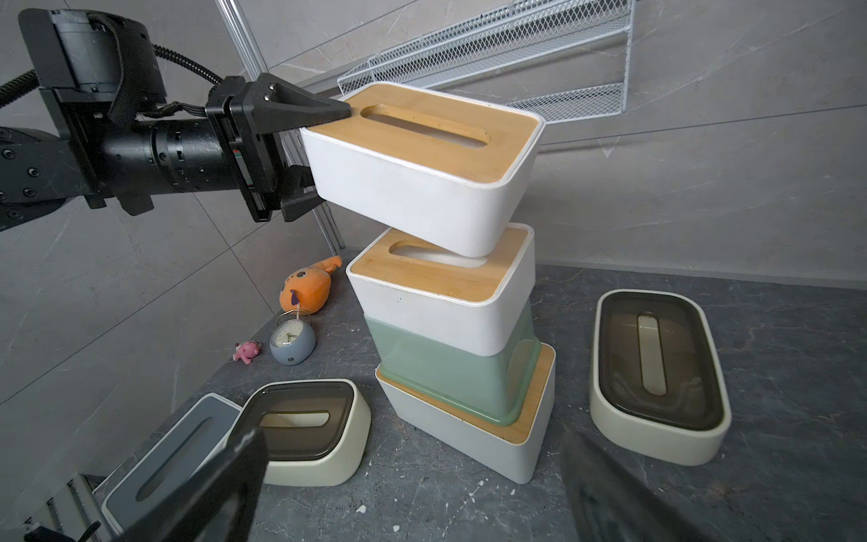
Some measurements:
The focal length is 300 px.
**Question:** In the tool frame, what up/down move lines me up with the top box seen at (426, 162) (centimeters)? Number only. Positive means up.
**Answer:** 6

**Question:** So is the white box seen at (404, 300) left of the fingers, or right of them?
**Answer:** left

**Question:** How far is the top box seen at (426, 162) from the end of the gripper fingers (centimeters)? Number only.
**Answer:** 16

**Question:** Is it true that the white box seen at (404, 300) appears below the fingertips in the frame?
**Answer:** no

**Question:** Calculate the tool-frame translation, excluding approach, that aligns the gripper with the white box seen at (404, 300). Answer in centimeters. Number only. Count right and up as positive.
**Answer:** -2, -7

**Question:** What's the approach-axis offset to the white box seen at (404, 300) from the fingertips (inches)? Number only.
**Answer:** 8

